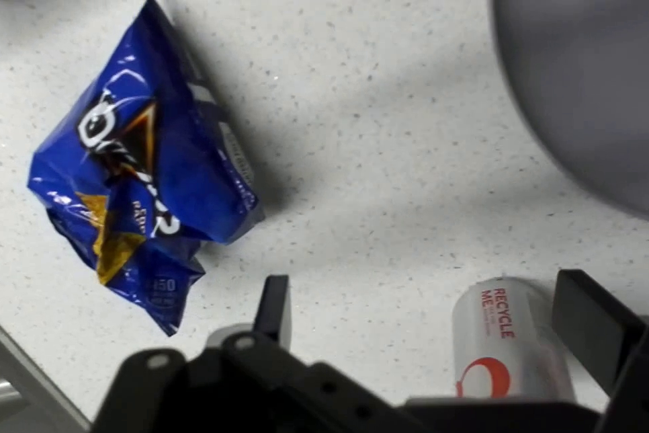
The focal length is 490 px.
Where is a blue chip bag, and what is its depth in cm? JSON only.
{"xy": [139, 182], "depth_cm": 24.9}
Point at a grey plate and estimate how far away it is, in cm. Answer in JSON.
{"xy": [629, 69], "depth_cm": 21.8}
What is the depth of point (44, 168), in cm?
25.6
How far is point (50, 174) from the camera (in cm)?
25.6
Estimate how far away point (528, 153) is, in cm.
24.9
